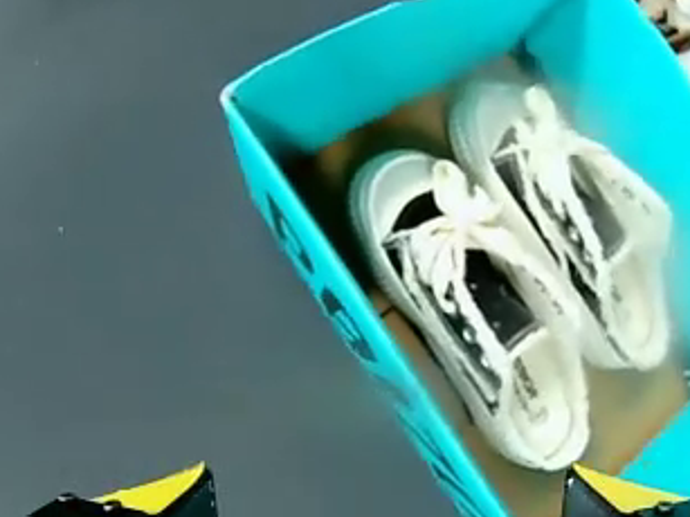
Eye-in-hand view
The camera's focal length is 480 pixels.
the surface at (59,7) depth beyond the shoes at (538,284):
9.1 cm.
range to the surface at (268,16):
40.0 cm.
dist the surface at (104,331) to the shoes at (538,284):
32.2 cm.
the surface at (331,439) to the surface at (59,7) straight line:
50.2 cm.
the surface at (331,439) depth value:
34.2 cm.
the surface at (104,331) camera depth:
33.8 cm.
